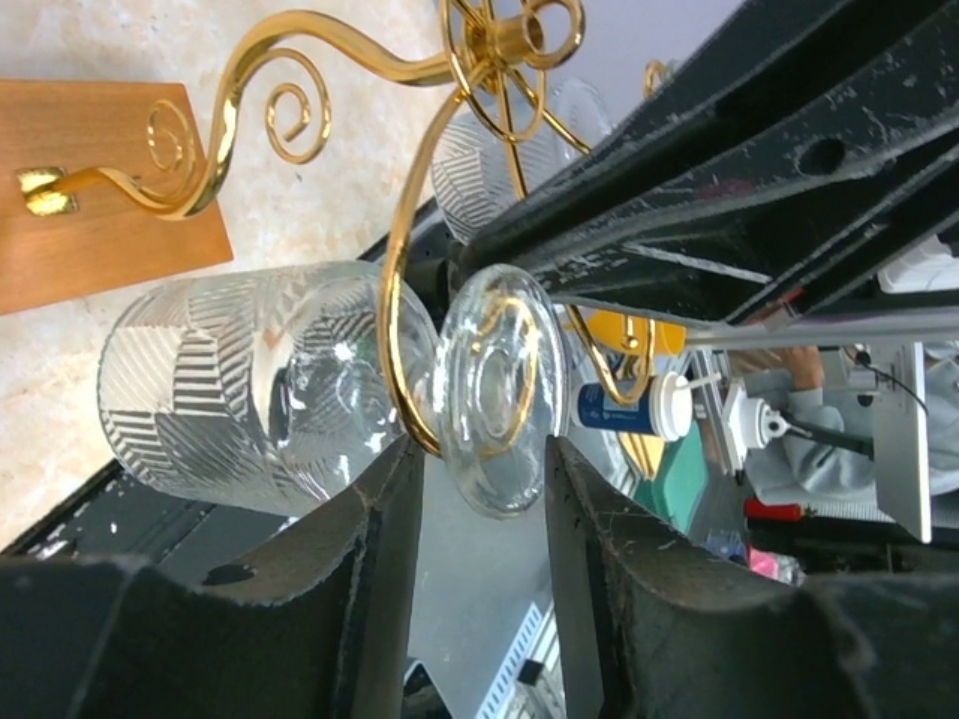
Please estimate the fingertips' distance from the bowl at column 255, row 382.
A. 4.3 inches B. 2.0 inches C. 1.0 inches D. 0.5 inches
B. 2.0 inches
